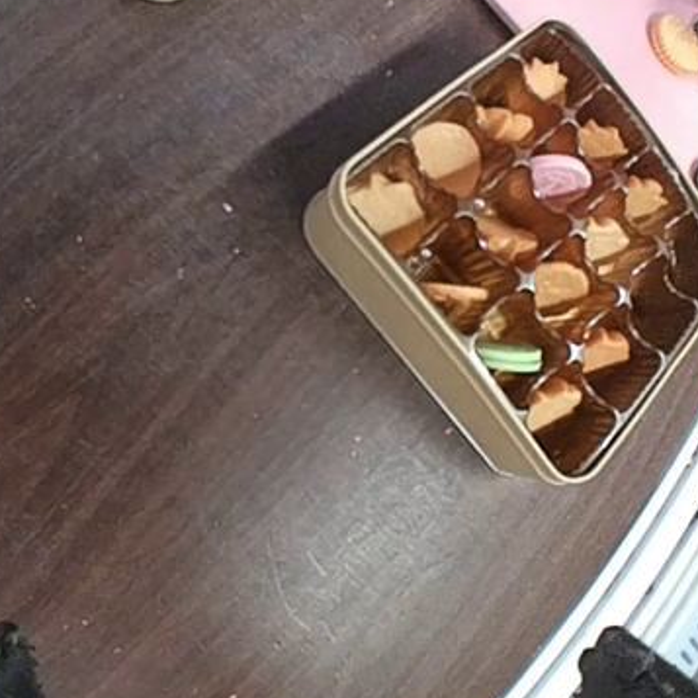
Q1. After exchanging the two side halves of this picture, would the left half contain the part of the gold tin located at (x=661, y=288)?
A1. Yes

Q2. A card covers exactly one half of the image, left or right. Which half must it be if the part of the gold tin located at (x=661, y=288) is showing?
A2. Left

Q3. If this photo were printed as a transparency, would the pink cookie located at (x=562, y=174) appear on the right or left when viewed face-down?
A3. Left

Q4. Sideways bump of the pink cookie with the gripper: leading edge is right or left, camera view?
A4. Right

